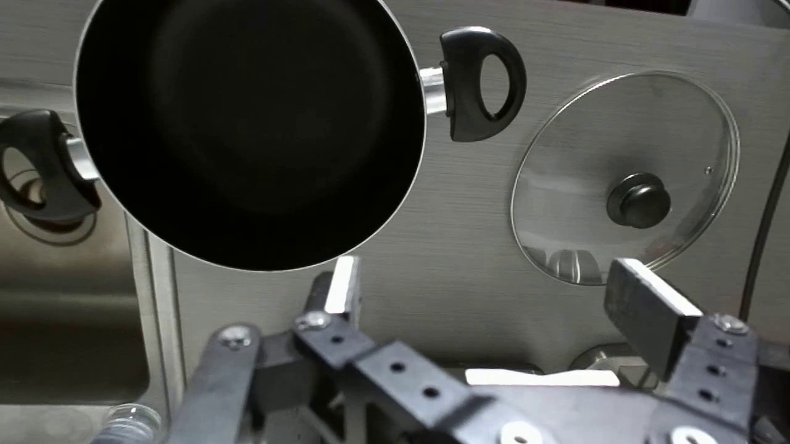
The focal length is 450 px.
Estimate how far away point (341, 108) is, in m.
0.419
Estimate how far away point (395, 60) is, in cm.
35.6
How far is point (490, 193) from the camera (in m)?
0.488
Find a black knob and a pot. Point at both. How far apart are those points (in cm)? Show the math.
Black knob: pixel (637, 202), depth ≈ 46.6 cm
Pot: pixel (253, 102), depth ≈ 41.1 cm
Difference in the image plane ≈ 38.8 cm
Depth difference = 46.6 − 41.1 = 5.5 cm
Straight-line distance = √(difference in the image plane² + depth difference²) = √(38.8² + 5.5²) = 39.2 cm
